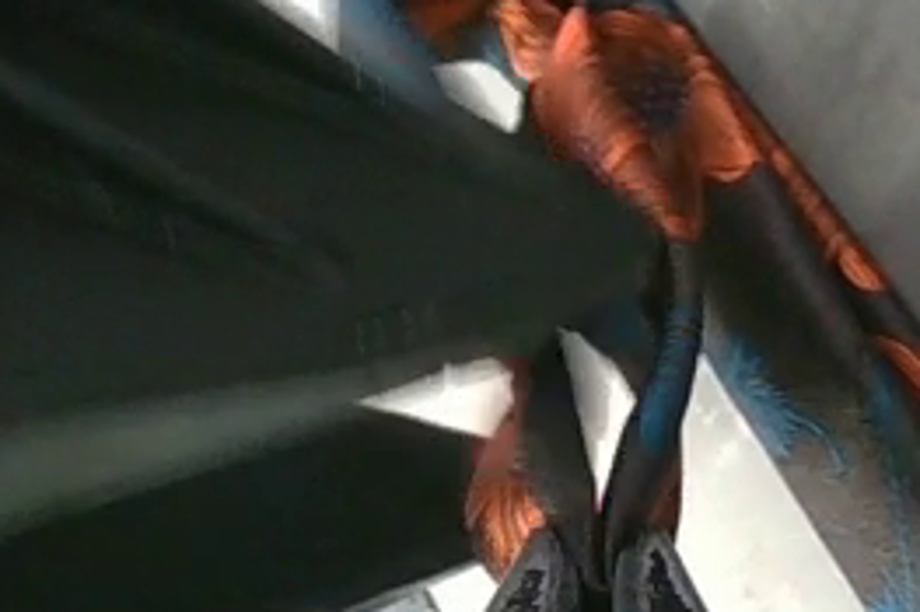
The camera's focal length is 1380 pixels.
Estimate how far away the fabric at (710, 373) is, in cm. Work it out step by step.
Actual size ≈ 6.2 cm
Edge pixels: (480, 551), (868, 253)
Apparent size = sqrt((868 - 480)^2 + (551 - 253)^2) = 489 px
Distance from the camera = focal length * actual size / apparent size = 1380 * 6.2 / 489 = 17.5 cm
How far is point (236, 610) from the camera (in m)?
0.17
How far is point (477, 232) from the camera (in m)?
0.14
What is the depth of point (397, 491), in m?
0.19
